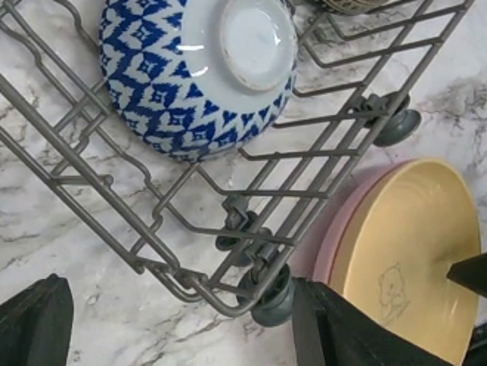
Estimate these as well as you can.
(1) Which way should the yellow plate at column 413, row 228 slide to get farther from the centre of the photo, left or right?
Options: right | left
Solution: right
(2) With the camera held level facing south, which way from centre lies the yellow plate at column 413, row 228, west or east?
Options: west | east
Solution: west
